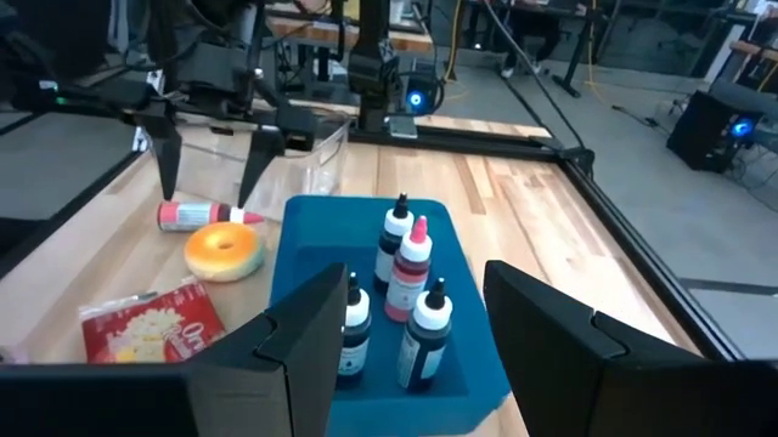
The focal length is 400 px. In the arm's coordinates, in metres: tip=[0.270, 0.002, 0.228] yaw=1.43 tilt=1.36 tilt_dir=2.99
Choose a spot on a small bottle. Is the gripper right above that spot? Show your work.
Small bottle: pixel (398, 222)
Spot straight below the gripper: below the image
Error right in the image ≈ 0.008 m
Error up in the image ≈ 0.234 m
Image right, in the arm's axes = (cos(yaw), sin(yaw)) = (cos(1.43), sin(1.43)) = (0.140, 0.990)
Image up, in the arm's axes = (-sin(yaw), cos(yaw)) = (-0.990, 0.140)
Move = error right * image right + error up * image up = 0.008 * (0.140, 0.990) + 0.234 * (-0.990, 0.140) = (-0.231, 0.041) m
New position = tip + move = (0.270, 0.002) + (-0.231, 0.041) = (0.039, 0.043) m
Distance to move = sqrt((-0.231)^2 + 0.041^2) = 0.235 m
Lined up (within 0.02 m)? 0.235 >= 0.02, so no
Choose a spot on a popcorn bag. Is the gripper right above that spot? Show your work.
Popcorn bag: pixel (147, 328)
Spot straight below the gripper: below the image
Error right in the image ≈ -0.208 m
Error up in the image ≈ 0.152 m
Image right, in the arm's axes = (cos(yaw), sin(yaw)) = (cos(1.43), sin(1.43)) = (0.140, 0.990)
Image up, in the arm's axes = (-sin(yaw), cos(yaw)) = (-0.990, 0.140)
Move = error right * image right + error up * image up = -0.208 * (0.140, 0.990) + 0.152 * (-0.990, 0.140) = (-0.180, -0.185) m
New position = tip + move = (0.270, 0.002) + (-0.180, -0.185) = (0.090, -0.183) m
Distance to move = sqrt((-0.180)^2 + (-0.185)^2) = 0.258 m
Lined up (within 0.02 m)? 0.258 >= 0.02, so no
